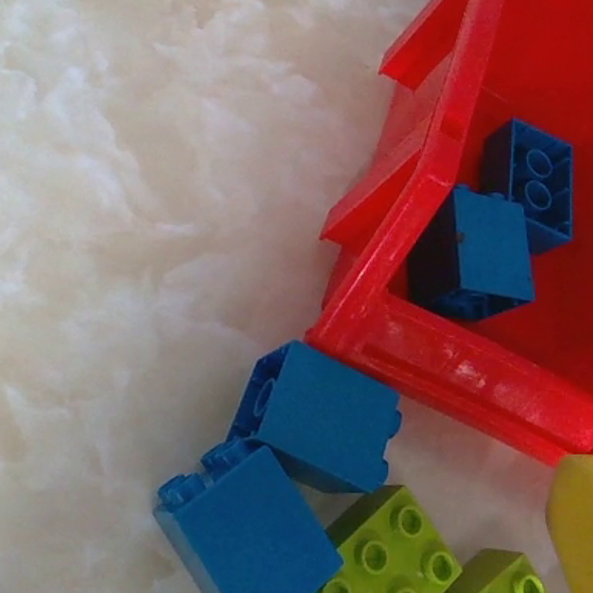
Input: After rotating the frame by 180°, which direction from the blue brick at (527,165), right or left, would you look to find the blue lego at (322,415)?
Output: right
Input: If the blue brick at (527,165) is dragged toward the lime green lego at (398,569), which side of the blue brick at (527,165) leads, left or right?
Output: left
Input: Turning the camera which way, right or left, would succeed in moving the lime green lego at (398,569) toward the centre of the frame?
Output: right
